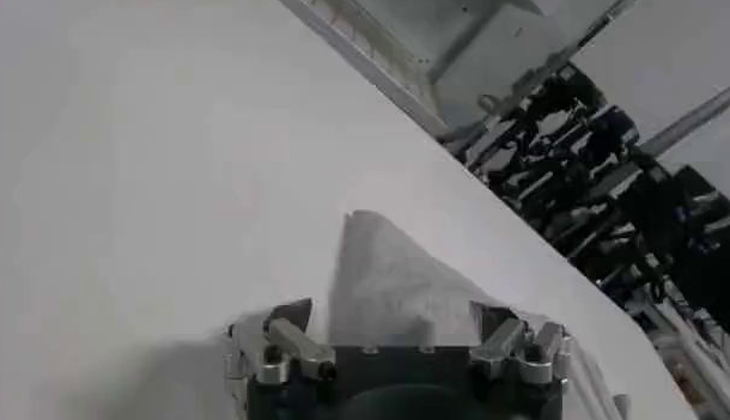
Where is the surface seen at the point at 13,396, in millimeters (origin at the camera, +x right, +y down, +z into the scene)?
(-107, 57, 120)

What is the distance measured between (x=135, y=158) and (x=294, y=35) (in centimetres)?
33.9

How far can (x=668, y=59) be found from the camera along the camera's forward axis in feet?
5.019

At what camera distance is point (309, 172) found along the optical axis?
0.316 meters

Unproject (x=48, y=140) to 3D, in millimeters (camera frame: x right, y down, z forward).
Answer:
(-144, -32, 180)

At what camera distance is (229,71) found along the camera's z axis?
1.075 feet

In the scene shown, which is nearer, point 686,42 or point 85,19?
point 85,19

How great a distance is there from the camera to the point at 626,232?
4.746 ft

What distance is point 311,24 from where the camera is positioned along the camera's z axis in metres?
0.859

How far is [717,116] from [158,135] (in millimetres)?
2224

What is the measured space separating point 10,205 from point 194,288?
7.6 centimetres

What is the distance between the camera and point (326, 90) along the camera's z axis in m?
0.448

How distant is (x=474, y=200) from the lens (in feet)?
1.895

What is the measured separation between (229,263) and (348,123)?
10.24 inches

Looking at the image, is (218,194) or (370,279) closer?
(218,194)

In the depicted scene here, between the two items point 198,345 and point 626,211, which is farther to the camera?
point 626,211

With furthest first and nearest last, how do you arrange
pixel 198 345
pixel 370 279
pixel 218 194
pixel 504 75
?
1. pixel 504 75
2. pixel 370 279
3. pixel 218 194
4. pixel 198 345

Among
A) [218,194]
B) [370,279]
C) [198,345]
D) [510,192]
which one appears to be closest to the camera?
[198,345]

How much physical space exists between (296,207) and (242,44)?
19.3 centimetres

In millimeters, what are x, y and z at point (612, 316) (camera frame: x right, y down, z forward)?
(468, 201, 737)

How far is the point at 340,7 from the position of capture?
1036 mm

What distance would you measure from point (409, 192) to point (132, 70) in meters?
0.275

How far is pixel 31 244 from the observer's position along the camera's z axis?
149mm
